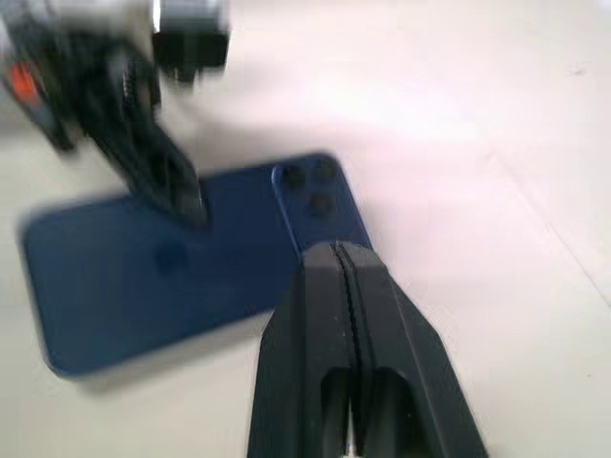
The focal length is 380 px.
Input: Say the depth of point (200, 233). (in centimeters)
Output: 17.3 cm.
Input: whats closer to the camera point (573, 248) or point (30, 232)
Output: Point (30, 232).
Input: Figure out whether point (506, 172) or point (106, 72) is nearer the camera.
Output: Point (106, 72).
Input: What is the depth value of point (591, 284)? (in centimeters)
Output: 22.6 cm.
